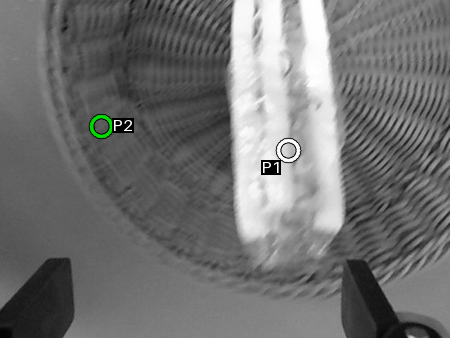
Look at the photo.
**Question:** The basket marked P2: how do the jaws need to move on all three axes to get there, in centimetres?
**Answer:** Left: 7.9 cm, up: 2.5 cm, forward: 13.8 cm

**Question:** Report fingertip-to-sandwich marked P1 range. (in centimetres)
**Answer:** 7.2 cm

